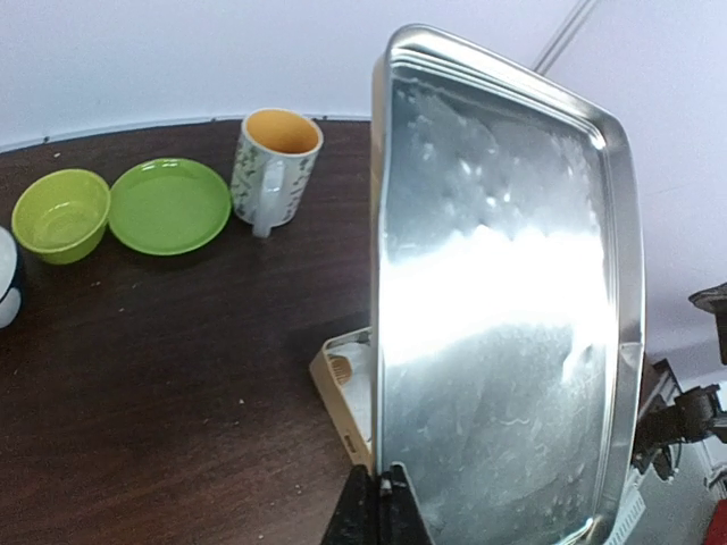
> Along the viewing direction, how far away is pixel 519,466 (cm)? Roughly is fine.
12cm
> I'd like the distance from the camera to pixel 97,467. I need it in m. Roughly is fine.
0.24m
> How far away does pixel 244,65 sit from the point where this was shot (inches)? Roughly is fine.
19in
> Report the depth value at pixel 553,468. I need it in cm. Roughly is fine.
13cm
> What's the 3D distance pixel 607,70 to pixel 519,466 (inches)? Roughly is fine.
34in
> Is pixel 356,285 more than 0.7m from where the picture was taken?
nope
